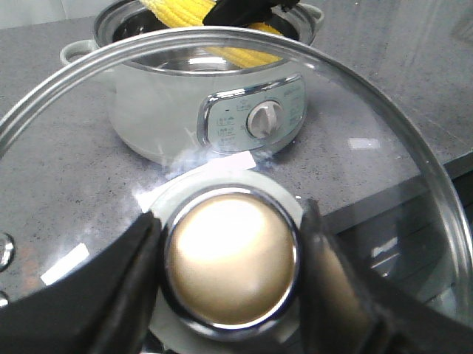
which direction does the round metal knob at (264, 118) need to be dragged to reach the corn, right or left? Left
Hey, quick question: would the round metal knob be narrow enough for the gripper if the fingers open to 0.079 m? Yes
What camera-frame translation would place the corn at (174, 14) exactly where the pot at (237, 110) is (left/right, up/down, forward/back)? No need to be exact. Right by 0.07 m; down by 0.11 m; back by 0.05 m
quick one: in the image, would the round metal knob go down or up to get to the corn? Up
